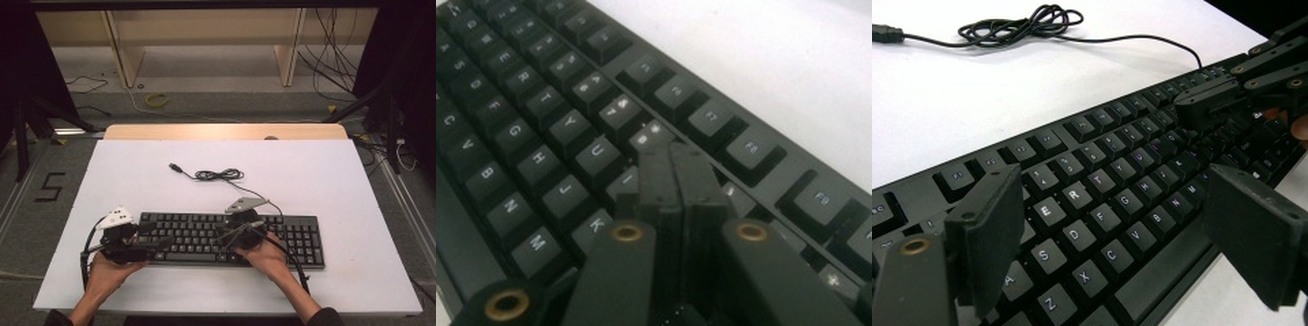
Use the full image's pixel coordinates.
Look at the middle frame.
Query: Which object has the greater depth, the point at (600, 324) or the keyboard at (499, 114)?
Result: keyboard at (499, 114)
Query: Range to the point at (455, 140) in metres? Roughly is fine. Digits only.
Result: 0.15
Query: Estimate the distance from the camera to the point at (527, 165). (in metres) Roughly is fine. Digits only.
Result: 0.14
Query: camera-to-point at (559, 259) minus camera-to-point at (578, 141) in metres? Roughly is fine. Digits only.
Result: -0.02
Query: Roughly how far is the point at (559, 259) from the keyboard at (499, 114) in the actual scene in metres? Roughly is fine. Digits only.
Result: 0.07
